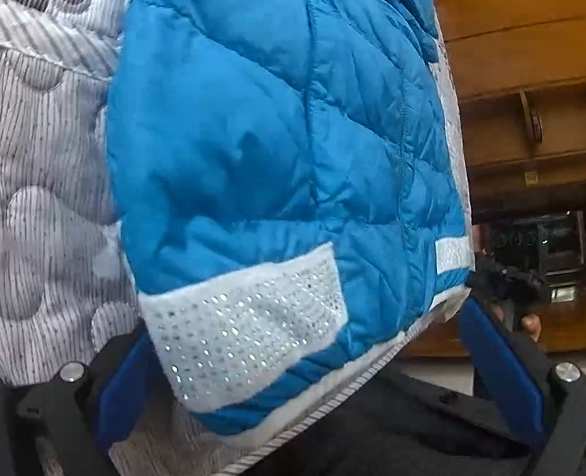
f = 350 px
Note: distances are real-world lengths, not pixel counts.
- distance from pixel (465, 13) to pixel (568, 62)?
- 0.686m
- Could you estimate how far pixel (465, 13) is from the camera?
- 1.570m
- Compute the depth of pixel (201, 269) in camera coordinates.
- 0.095m
